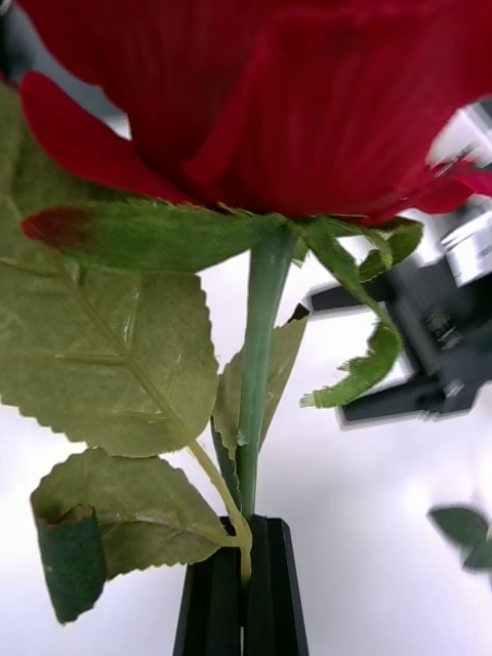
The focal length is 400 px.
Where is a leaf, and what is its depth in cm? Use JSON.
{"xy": [458, 525], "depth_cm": 44.2}
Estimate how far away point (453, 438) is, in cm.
50.2
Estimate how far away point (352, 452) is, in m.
0.432
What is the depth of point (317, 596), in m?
0.355
